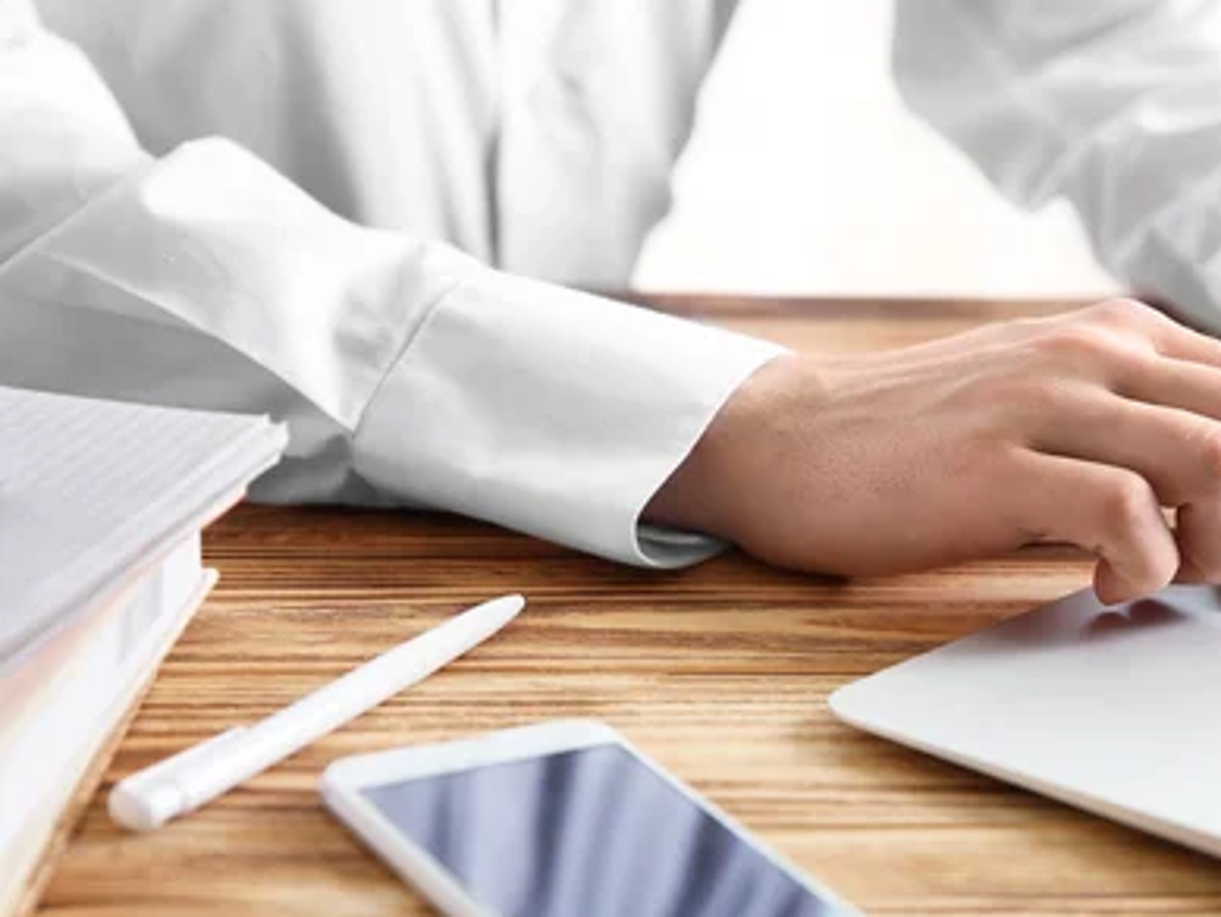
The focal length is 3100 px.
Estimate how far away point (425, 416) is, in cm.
85.6
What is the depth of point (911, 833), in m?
0.672
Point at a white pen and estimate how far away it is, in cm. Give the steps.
Location: (299, 723)
Endpoints: (114, 818), (522, 604)
Span in the image = sqrt((522 - 114)**2 + (818 - 604)**2) = 461 px
Physical span ~ 10.3 cm
Depth = focal length * physical span / span in the image = 3100 * 10.3 / 461 = 69.3 cm
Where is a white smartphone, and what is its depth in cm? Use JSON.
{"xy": [616, 893], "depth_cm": 61.5}
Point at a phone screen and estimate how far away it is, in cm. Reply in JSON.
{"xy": [604, 865], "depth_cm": 62.9}
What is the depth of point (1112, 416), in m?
0.789
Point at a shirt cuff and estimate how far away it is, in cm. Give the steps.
Location: (554, 412)
Endpoints: (368, 406), (710, 419)
Span in the image = sqrt((710 - 368)**2 + (419 - 406)**2) = 342 px
Physical span ~ 9.5 cm
Depth = focal length * physical span / span in the image = 3100 * 9.5 / 342 = 86.1 cm
